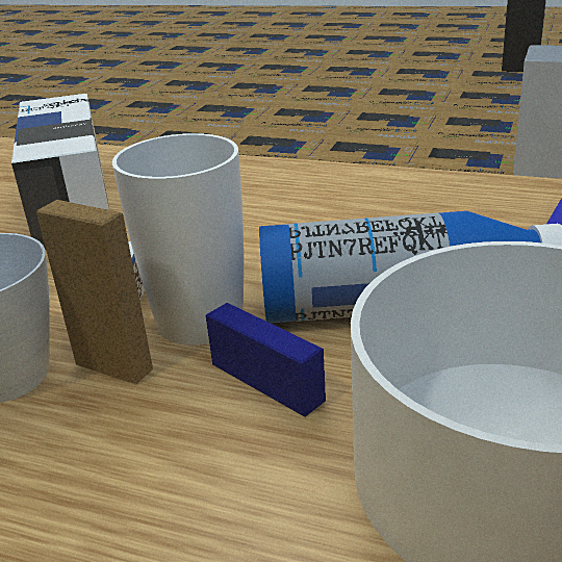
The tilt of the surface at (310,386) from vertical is 0 deg.
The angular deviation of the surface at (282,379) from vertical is 0 deg.
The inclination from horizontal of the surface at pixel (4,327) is 80 deg.
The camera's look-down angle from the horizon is 30 deg.
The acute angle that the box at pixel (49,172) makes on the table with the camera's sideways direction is 75 deg.
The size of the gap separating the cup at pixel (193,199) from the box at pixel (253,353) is 0.4 in.
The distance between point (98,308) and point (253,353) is 2.9 in.
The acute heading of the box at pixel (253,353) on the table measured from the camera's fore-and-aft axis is 44 deg.
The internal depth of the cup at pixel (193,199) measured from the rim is 3.5 in.
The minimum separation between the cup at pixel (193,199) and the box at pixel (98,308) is 0.7 in.
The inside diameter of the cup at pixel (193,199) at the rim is 2.2 in.
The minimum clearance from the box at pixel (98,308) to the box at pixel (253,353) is 1.1 in.
